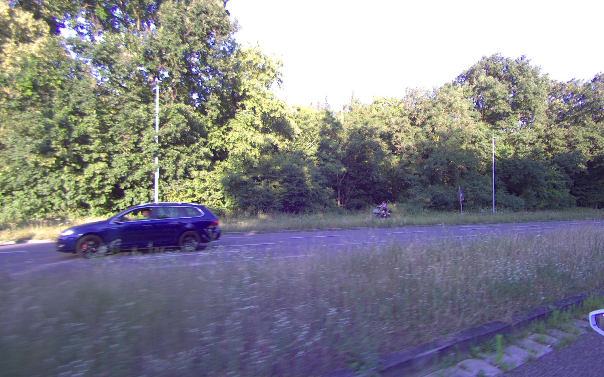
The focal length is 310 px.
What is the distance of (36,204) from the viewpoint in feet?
57.9

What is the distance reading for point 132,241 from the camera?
29.4 feet

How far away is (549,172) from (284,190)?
38.0 m

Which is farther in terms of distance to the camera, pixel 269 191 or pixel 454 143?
pixel 454 143

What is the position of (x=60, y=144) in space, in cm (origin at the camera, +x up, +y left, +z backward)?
(262, 1417, -1801)

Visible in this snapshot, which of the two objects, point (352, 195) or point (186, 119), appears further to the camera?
point (352, 195)

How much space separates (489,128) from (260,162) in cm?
3087

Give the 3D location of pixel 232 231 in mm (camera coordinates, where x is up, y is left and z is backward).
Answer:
(-1306, 2389, -10260)

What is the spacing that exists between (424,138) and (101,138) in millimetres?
29321

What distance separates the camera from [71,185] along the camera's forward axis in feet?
58.6

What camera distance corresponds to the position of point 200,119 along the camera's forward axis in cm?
2437

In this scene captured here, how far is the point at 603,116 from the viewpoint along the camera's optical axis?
43.3 metres

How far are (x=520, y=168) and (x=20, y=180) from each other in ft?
156

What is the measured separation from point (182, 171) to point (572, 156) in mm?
46596

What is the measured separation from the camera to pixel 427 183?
1280 inches

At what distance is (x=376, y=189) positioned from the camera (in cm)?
3844

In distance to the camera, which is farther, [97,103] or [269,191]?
[269,191]

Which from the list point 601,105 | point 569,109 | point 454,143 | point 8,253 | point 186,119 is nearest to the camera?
point 8,253

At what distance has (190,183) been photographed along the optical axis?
2077 centimetres

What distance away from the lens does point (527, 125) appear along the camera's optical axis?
4136cm

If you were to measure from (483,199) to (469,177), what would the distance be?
24.8 feet

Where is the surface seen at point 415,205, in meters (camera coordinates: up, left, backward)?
(-1.39, -10.86, -30.22)

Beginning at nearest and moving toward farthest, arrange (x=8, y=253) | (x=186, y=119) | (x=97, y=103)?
(x=8, y=253) < (x=97, y=103) < (x=186, y=119)
